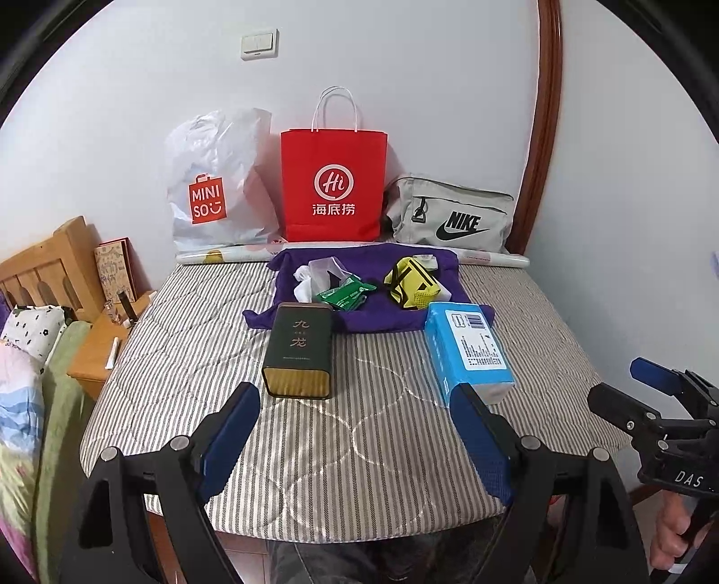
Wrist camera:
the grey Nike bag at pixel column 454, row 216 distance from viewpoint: 602 millimeters
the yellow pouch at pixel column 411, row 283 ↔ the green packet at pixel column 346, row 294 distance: 115 millimeters
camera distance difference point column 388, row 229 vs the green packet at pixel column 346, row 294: 267 millimeters
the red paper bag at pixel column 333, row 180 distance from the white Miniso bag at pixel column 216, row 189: 252 millimeters
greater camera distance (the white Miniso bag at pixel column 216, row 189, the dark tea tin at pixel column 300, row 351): the white Miniso bag
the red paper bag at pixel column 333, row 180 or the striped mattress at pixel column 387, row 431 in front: the striped mattress
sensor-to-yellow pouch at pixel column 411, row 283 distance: 472 millimeters
